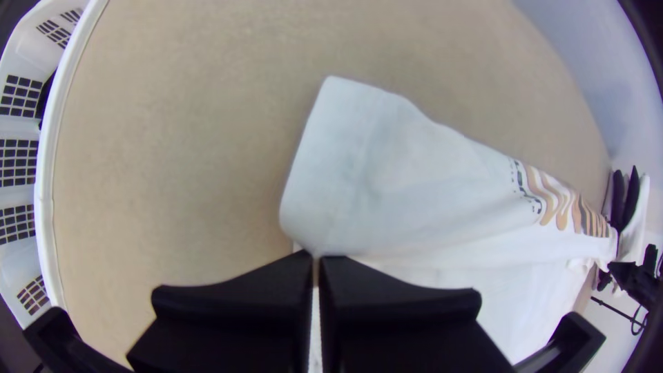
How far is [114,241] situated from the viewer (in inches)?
4.87

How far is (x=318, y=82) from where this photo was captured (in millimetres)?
128

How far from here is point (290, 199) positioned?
0.129 m

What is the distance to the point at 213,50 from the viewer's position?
11.8 centimetres

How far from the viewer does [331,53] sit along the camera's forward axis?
0.415 ft

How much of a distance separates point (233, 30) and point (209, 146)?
0.248ft

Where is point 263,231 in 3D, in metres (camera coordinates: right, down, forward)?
(-0.030, 0.023, 0.135)

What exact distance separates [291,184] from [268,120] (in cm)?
3.8

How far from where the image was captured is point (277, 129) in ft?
0.423

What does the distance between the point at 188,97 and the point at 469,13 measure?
0.773ft

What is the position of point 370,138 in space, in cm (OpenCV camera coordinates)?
(2.9, -2.7, 12.0)

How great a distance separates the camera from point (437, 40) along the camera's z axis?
0.132 meters

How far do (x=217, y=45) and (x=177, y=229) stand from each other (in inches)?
4.60

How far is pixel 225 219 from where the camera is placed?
0.131 meters

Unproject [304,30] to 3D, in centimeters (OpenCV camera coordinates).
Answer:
(-0.6, -9.9, 12.3)

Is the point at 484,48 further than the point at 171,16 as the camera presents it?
Yes

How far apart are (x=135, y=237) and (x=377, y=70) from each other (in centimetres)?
19.2

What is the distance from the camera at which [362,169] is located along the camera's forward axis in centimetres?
12.2

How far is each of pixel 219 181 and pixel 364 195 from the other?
8.1 cm
